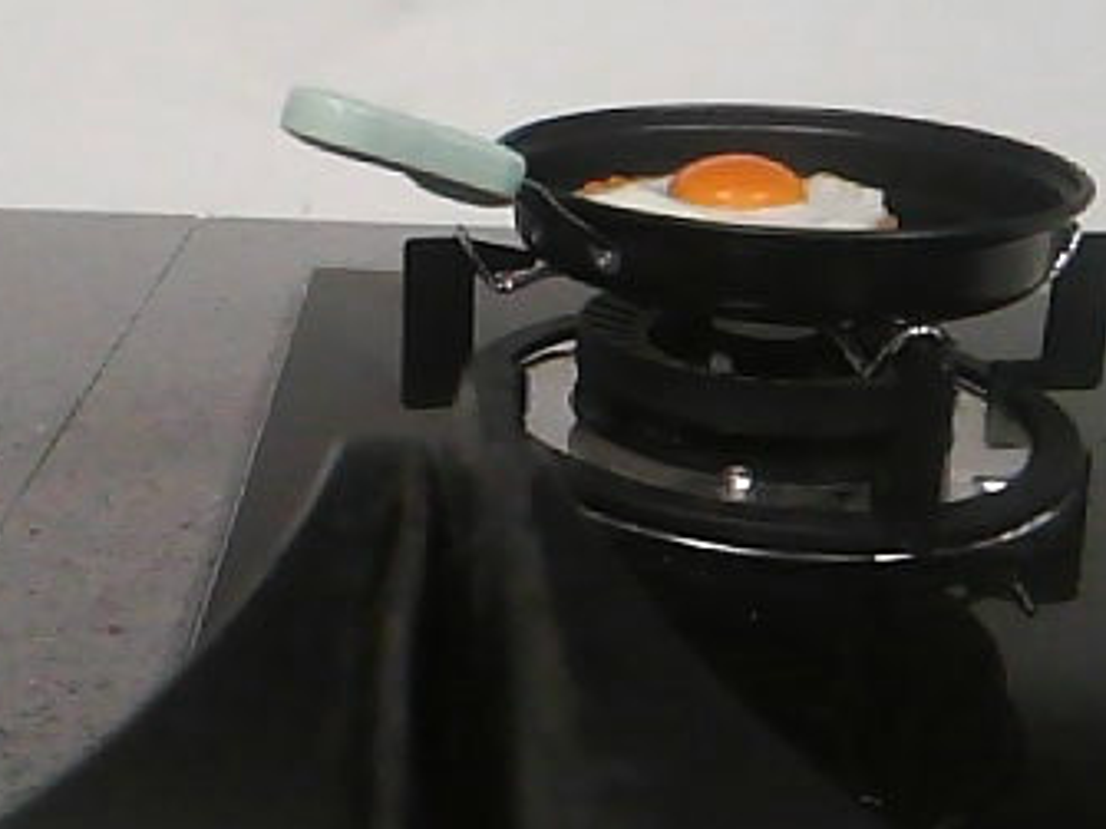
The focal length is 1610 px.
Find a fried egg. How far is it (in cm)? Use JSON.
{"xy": [727, 189], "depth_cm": 48.0}
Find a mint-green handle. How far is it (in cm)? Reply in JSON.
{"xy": [457, 160], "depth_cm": 38.4}
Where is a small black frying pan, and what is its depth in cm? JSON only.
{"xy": [968, 272], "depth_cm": 39.5}
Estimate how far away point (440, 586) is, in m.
0.109
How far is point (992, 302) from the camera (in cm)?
40.6
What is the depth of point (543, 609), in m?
0.093
